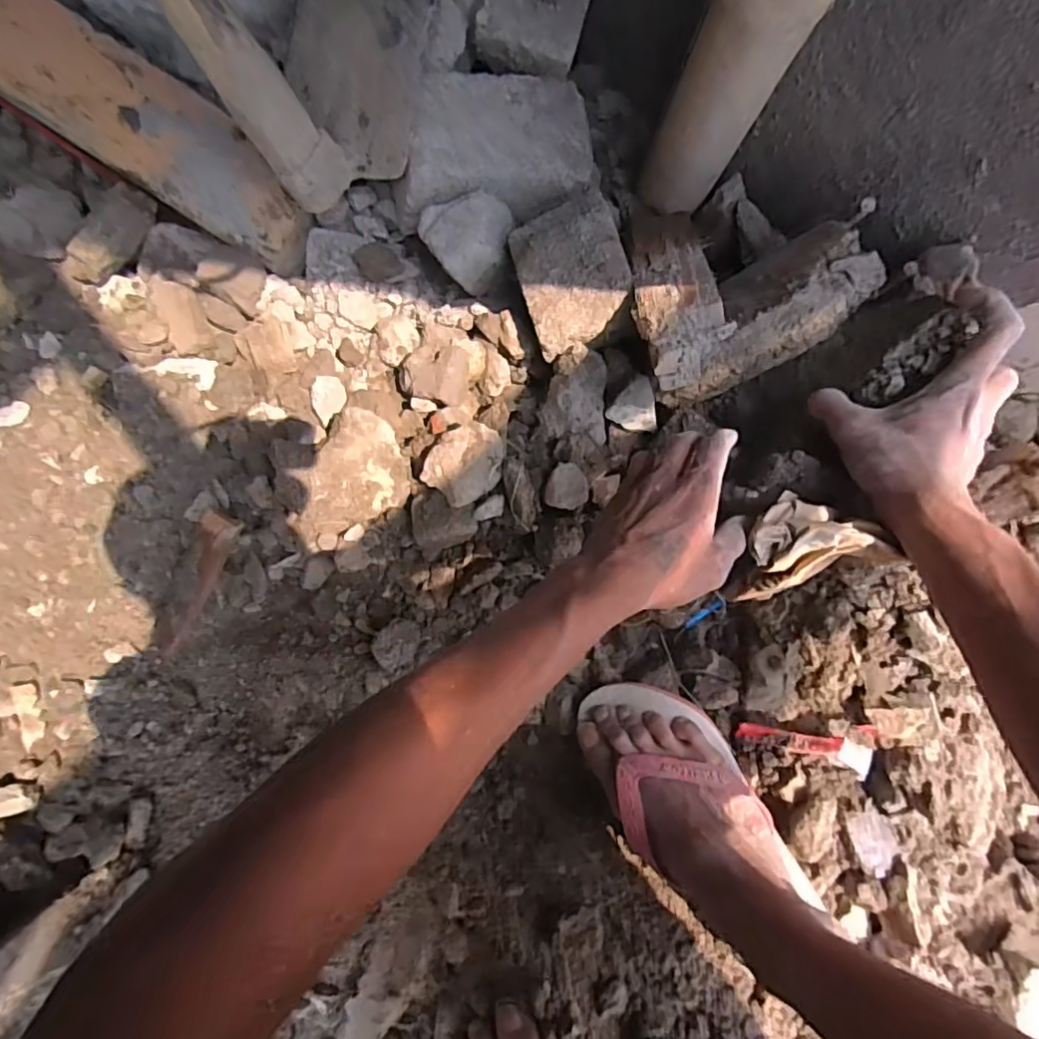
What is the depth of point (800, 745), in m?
0.47
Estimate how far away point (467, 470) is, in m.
0.53
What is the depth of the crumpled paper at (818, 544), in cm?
41.0
